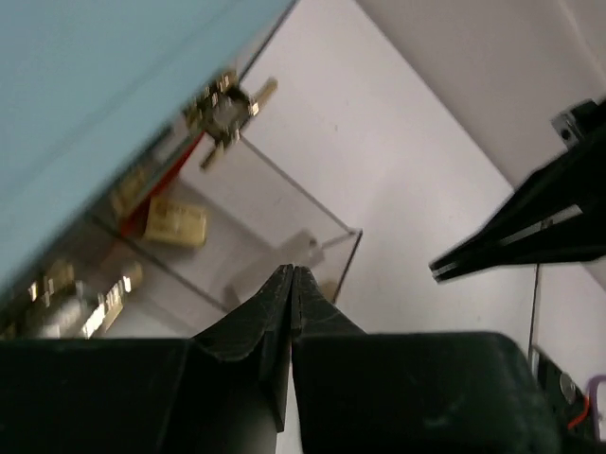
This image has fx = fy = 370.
point x=555, y=357 camera distance (meters): 0.413
estimated depth of point x=571, y=346 (meters): 0.442
point-to-point distance point x=555, y=357–point x=336, y=68 (meters): 0.394
farther from camera (point x=187, y=289 vs point x=242, y=188): point x=242, y=188
3D dist point x=507, y=238 to point x=242, y=188 (meters): 0.166
point x=454, y=316 range from camera (meters): 0.339
